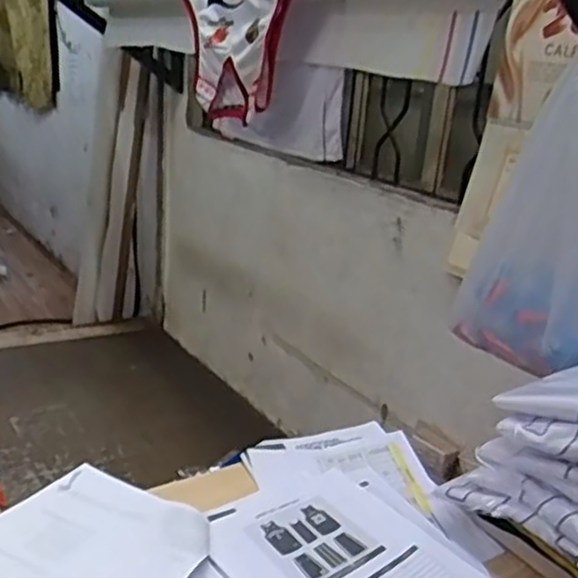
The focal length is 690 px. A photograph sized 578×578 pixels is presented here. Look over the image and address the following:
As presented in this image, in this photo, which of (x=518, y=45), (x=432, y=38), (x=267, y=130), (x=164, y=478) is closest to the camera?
(x=432, y=38)

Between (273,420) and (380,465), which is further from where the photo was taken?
(273,420)

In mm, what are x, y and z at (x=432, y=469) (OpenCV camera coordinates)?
(359, 451, 1684)

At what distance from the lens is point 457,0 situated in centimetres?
113.8

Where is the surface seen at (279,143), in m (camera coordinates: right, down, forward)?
(-0.020, -0.327, 1.630)

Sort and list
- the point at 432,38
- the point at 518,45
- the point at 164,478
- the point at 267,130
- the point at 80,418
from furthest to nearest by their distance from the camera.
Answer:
1. the point at 80,418
2. the point at 164,478
3. the point at 267,130
4. the point at 518,45
5. the point at 432,38

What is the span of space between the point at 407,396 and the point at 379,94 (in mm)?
818

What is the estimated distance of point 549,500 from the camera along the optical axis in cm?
66.9

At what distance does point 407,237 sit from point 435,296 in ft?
0.660

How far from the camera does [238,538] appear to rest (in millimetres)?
701

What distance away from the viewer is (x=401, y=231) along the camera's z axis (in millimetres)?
1757

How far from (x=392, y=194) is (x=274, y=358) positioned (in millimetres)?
808

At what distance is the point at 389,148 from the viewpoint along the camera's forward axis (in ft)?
6.339

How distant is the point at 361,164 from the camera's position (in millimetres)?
2043

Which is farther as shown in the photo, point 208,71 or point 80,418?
point 80,418

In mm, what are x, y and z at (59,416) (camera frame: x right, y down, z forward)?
(-773, 433, 2328)

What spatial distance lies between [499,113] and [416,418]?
76.1 cm

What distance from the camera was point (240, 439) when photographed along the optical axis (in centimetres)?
230.6

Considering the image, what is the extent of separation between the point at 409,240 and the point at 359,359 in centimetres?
39.4

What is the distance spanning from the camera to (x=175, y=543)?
675 mm

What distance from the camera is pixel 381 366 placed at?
6.069 feet

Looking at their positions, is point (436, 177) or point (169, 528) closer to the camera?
point (169, 528)

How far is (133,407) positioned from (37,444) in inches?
15.96
